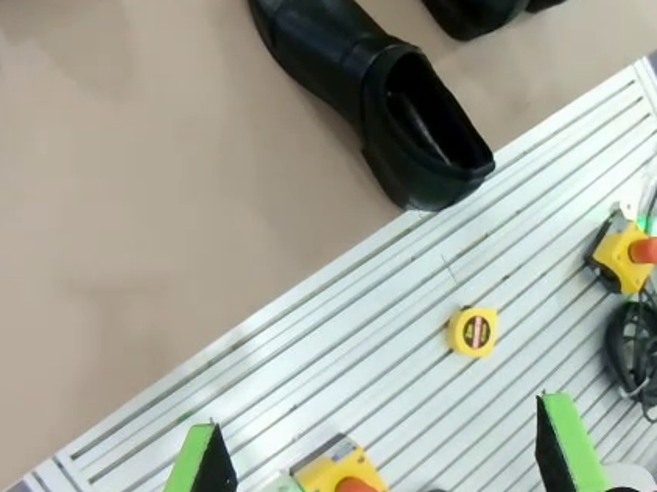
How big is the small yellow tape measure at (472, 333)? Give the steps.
Real size ≈ 5.7 cm
Edge pixels: (472, 309), (472, 357)
Size in pixels = 357 - 309 = 48 px
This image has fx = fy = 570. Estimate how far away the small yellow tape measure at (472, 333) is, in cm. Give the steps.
Distance = focal length · real size / size in pixels = 570 · 5.7 / 48 = 67.7 cm
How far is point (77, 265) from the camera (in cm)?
38.3
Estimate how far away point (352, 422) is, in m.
0.617
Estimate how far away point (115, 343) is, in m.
0.394
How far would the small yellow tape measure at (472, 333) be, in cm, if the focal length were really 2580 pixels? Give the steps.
Distance = focal length · real size / size in pixels = 2580 · 5.7 / 48 = 306.4 cm
